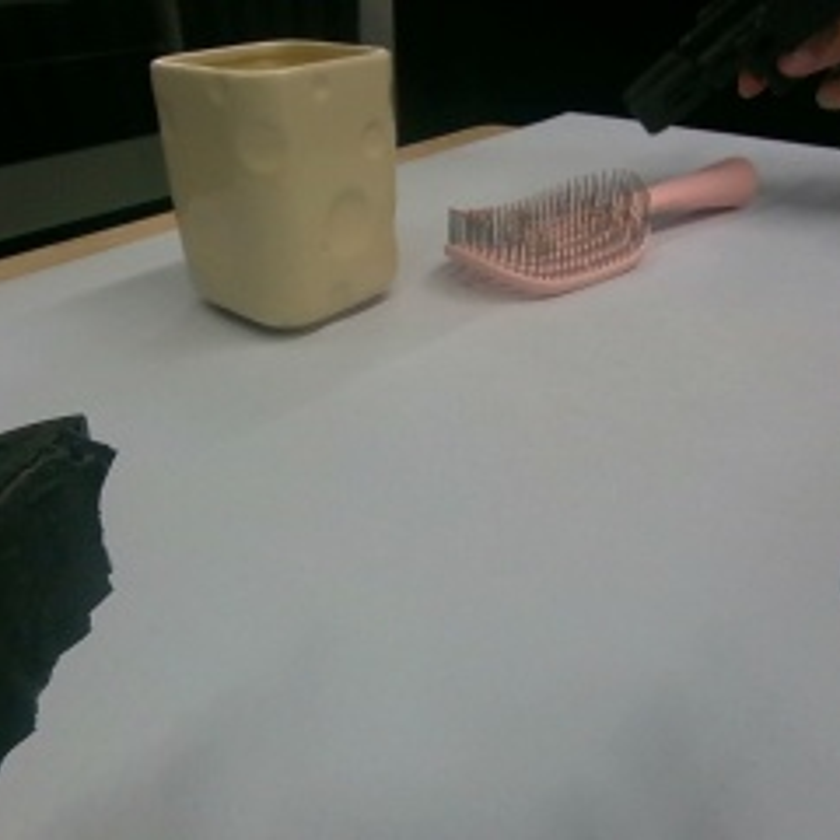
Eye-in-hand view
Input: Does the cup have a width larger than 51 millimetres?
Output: yep
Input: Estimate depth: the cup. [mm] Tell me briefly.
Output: Around 306 millimetres.
